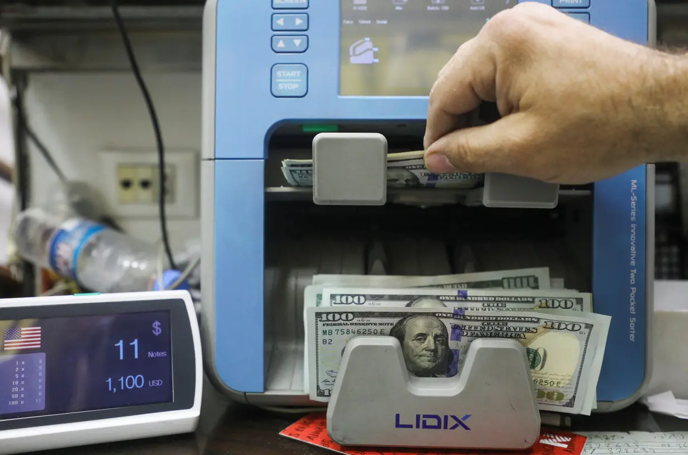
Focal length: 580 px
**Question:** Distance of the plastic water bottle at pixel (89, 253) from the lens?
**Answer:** 18.6 inches

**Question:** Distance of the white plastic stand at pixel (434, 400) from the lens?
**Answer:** 11.6 inches

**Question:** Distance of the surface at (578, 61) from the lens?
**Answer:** 9.8 inches

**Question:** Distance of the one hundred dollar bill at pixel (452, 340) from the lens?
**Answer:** 12.0 inches

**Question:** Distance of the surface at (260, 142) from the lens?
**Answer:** 12.7 inches

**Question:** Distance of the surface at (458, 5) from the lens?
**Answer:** 12.8 inches

